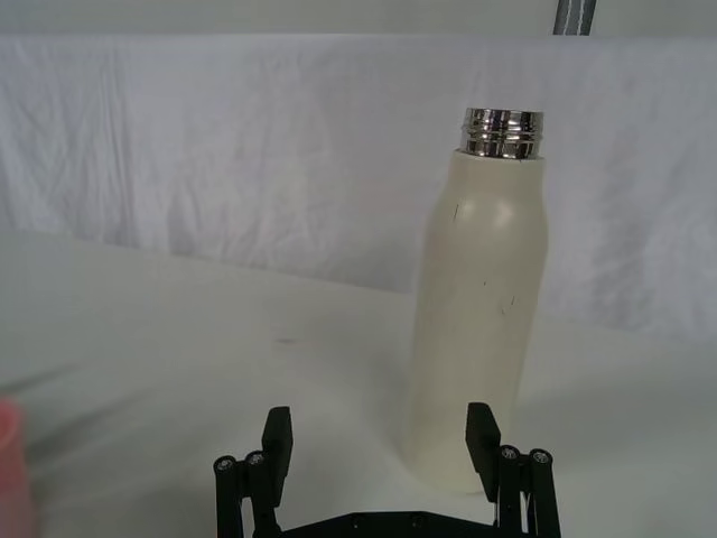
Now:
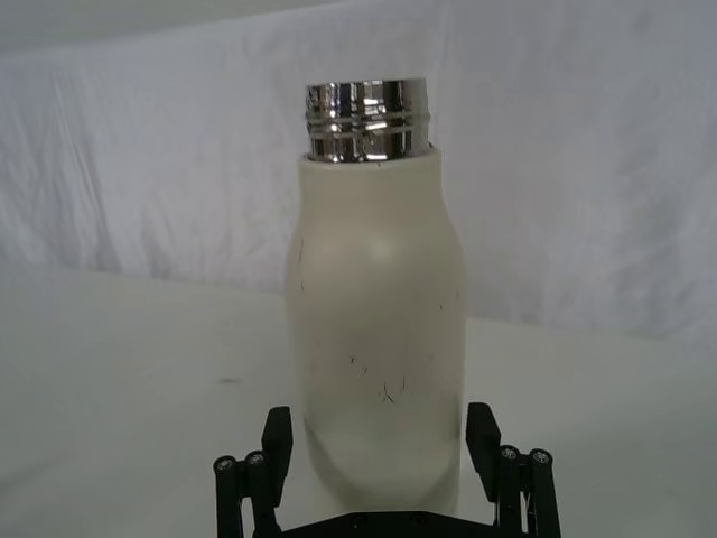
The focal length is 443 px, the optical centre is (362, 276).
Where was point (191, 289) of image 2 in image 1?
[223, 268]
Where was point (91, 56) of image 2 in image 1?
[144, 48]
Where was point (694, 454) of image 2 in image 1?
[659, 401]
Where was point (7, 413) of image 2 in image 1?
[89, 356]
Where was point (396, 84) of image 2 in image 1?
[529, 114]
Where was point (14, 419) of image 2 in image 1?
[98, 361]
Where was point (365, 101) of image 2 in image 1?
[509, 122]
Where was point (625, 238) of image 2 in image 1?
[604, 248]
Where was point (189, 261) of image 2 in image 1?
[213, 244]
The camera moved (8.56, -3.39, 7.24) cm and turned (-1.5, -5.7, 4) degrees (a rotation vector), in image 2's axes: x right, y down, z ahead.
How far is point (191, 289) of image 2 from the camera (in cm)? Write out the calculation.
Same point in image 1: (223, 268)
Lens distortion: small
Without the rotation = (223, 268) rotated by (1.5, 5.7, -4) degrees = (269, 265)
Parallax in x = 269 − 191 = 78 px
Pixels from centre = 269 − 362 = -93 px
Depth = (focal length × move right − pixels from centre × move ahead) / parallax = (443 × 8.56 − (-93) × 7.24) / 78 = (3792.08 − (-673.32)) / 78 = 4465.4 / 78 = 57.2 cm
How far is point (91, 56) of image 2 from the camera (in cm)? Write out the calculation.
Same point in image 1: (144, 48)
Lens distortion: small
Without the rotation = (144, 48) rotated by (1.5, 5.7, -4) degrees = (179, 57)
Parallax in x = 179 − 91 = 88 px
Pixels from centre = 179 − 362 = -183 px
Depth = (focal length × move right − pixels from centre × move ahead) / parallax = (443 × 8.56 − (-183) × 7.24) / 88 = (3792.08 − (-1324.92)) / 88 = 5117 / 88 = 58.1 cm
